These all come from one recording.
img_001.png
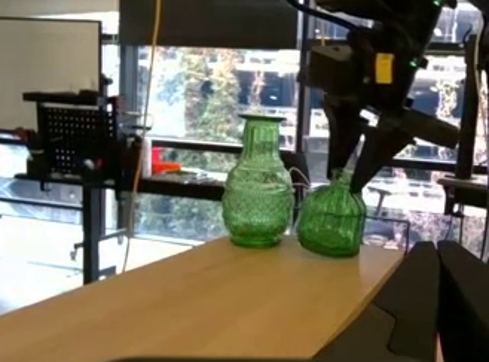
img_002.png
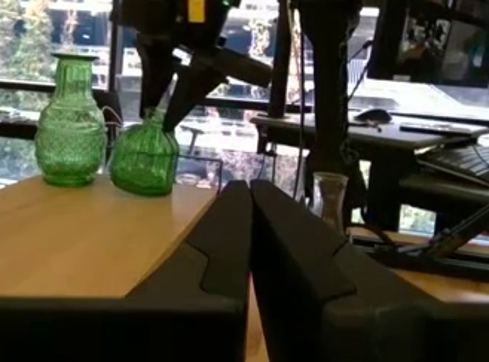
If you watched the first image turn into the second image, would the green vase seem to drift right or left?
left
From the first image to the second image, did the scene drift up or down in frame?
up
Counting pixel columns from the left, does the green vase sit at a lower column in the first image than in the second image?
no
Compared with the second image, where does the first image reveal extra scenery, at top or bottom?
top
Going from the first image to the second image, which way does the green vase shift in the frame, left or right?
left
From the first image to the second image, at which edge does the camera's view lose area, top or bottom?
top
